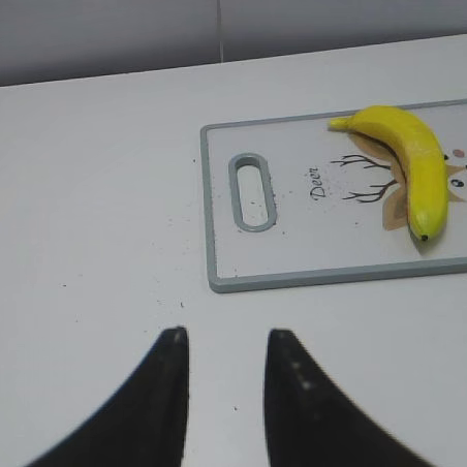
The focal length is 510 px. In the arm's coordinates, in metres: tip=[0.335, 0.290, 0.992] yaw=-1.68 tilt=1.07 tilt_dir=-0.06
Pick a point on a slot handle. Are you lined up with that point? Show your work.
Slot handle: at (252, 191)
Going straight down, the gripper lands: below the picture
Error right in the picture ≈ 0.011 m
Error up in the picture ≈ 0.301 m
Picture right, in the arm's axes = (cos(yaw), sin(yaw)) = (cos(-1.68), sin(-1.68)) = (-0.109, -0.994)
Picture up, in the arm's axes = (-sin(yaw), cos(yaw)) = (0.994, -0.109)
Move = error right × picture right + error up × picture up = 0.011 × (-0.109, -0.994) + 0.301 × (0.994, -0.109) = (0.298, -0.044) m
New position = tip + move = (0.335, 0.290) + (0.298, -0.044) = (0.633, 0.246) m
Length of the move = √(0.298² + (-0.044)²) = 0.301 m
Lined up (within 0.02 m)? 0.301 ≥ 0.02, so no
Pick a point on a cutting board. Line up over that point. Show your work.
Cutting board: at (225, 249)
Going straight down, the gripper lands: below the picture
Error right in the picture ≈ -0.016 m
Error up in the picture ≈ 0.227 m
Picture right, in the arm's axes = (cos(yaw), sin(yaw)) = (cos(-1.68), sin(-1.68)) = (-0.109, -0.994)
Picture up, in the arm's axes = (-sin(yaw), cos(yaw)) = (0.994, -0.109)
Move = error right × picture right + error up × picture up = -0.016 × (-0.109, -0.994) + 0.227 × (0.994, -0.109) = (0.227, -0.009) m
New position = tip + move = (0.335, 0.290) + (0.227, -0.009) = (0.562, 0.281) m
Length of the move = √(0.227² + (-0.009)²) = 0.227 m
Already lined up (within 0.02 m)? 0.227 ≥ 0.02, so no
